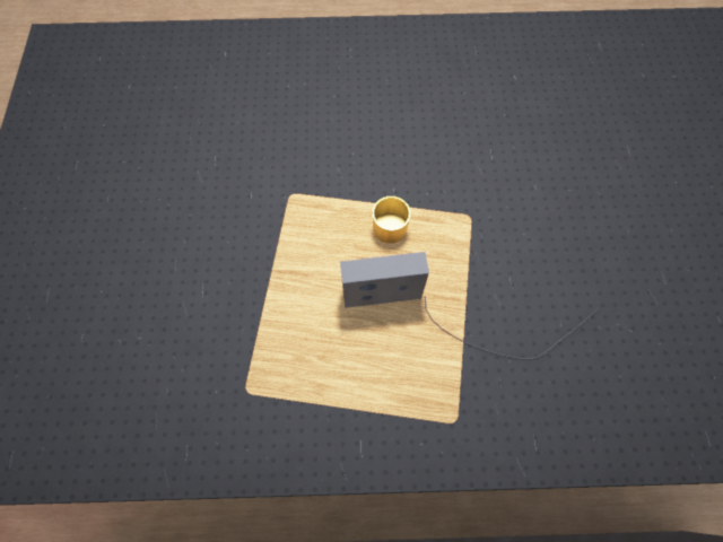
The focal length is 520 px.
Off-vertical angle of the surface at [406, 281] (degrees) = 2
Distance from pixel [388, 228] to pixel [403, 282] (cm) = 13.7
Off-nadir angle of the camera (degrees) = 23
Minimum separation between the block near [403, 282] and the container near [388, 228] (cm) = 8.6
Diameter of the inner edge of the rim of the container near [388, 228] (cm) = 7.2
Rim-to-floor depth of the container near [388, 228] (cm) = 6.2
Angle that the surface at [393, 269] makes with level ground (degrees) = 0
